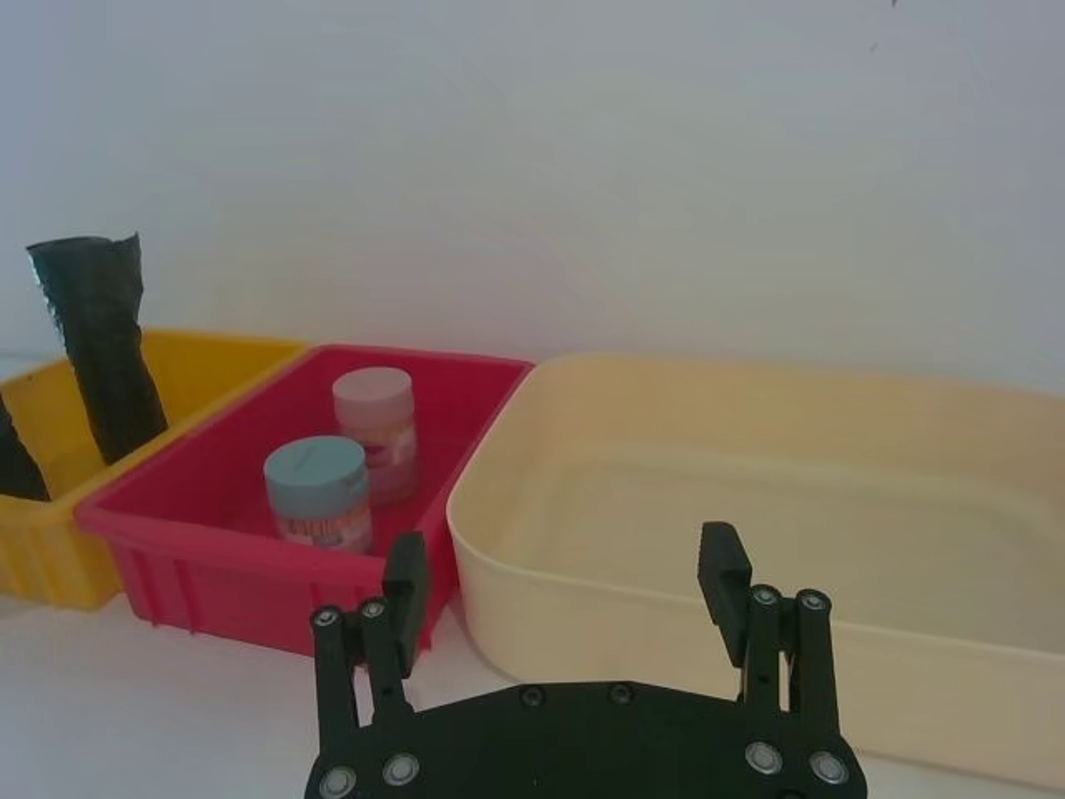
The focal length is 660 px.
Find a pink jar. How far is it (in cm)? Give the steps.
Position in the image: (371, 398)
Edges: (370, 368), (384, 503)
Size in pixels = √((384 - 370)² + (503 - 368)²) = 136 px
True size ≈ 8.9 cm
Depth = focal length × true size / size in pixels = 660 × 8.9 / 136 = 43.2 cm
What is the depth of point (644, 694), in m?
0.113
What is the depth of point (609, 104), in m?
0.459
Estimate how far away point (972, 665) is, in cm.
22.7
